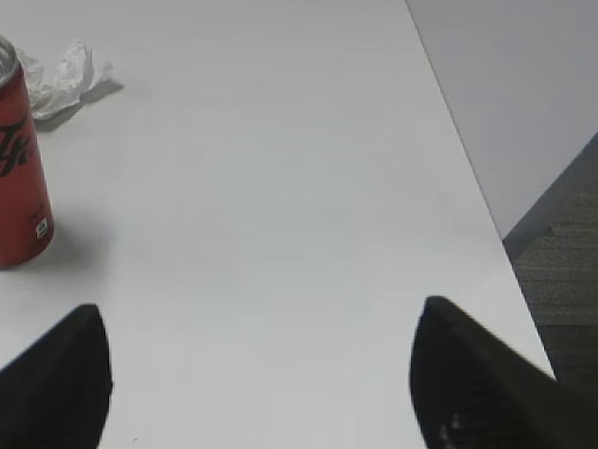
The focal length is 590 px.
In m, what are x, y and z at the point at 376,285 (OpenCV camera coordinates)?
(0.054, 0.043, 0.413)

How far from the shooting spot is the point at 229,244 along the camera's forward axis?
1.345 ft

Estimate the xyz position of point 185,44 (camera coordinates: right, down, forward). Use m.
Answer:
(-0.103, -0.163, 0.530)

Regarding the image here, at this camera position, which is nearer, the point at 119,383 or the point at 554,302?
the point at 119,383

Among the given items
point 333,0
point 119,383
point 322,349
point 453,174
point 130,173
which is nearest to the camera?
point 119,383

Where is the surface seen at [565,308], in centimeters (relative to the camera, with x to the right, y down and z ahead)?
(60.2, 19.1, 137.4)

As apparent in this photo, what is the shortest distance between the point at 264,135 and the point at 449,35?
208 millimetres

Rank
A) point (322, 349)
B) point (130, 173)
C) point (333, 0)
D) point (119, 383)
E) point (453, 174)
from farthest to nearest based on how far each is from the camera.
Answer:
point (333, 0)
point (453, 174)
point (130, 173)
point (322, 349)
point (119, 383)

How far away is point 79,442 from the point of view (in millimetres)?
101

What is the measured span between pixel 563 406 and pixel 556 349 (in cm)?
134.7

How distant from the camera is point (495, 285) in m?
0.433

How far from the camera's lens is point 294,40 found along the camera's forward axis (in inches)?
22.20

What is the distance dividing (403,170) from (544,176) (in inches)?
4.28

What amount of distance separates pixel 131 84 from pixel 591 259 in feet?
4.338

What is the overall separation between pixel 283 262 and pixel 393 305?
0.081 metres

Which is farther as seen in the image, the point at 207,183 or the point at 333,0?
the point at 333,0

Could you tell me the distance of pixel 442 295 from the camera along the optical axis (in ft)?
1.375

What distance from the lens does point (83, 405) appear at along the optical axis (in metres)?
0.102

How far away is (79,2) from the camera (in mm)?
538

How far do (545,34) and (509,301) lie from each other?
7.44 inches

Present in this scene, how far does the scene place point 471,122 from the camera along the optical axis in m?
0.510

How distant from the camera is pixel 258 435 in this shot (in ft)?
1.100

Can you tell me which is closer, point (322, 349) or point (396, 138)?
point (322, 349)
